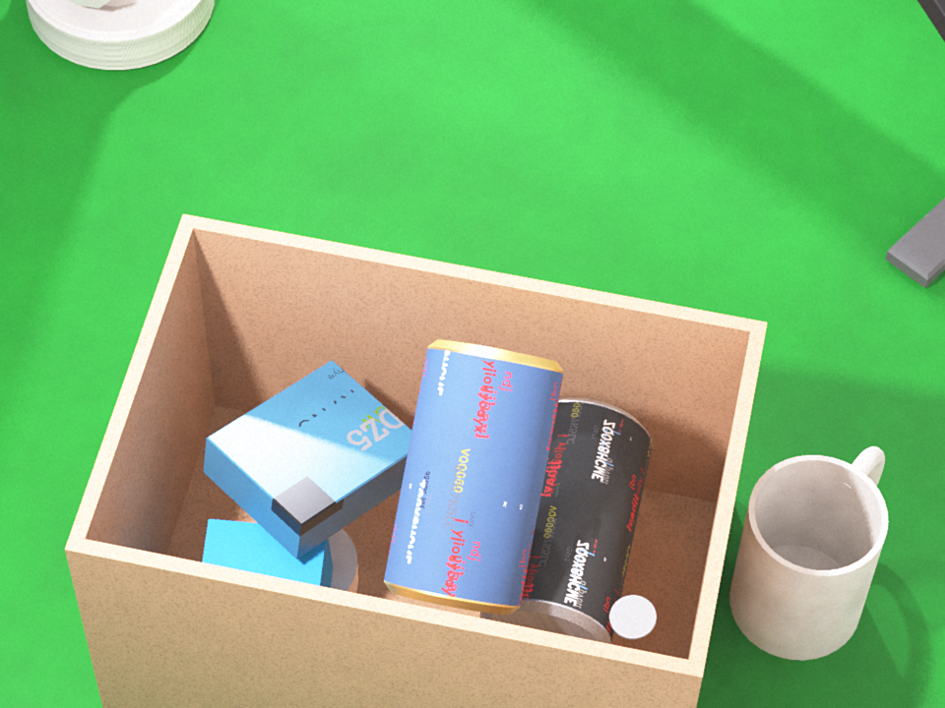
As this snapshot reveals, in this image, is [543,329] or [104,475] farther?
[543,329]

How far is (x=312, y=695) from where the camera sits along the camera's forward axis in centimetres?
123.4

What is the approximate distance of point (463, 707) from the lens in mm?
1208

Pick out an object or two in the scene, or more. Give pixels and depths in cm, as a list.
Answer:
- box (310, 458): 125.7 cm

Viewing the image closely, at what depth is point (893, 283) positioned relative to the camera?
1463mm

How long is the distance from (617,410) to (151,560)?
0.831ft

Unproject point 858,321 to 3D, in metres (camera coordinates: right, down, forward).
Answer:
(0.224, -0.019, 1.448)

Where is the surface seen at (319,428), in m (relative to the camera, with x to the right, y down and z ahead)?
(-0.078, 0.038, 1.272)

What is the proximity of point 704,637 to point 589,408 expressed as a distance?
162 mm

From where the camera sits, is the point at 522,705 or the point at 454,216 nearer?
the point at 522,705

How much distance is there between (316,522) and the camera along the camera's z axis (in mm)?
1239

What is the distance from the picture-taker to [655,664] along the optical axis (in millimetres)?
1133

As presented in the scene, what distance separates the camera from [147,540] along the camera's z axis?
1.30 metres

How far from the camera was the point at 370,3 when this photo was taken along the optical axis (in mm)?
1577

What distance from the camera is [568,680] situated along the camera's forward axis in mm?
1161

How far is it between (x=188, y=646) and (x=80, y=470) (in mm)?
198

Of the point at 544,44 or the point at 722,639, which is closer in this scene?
the point at 722,639

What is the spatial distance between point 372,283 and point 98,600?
214mm
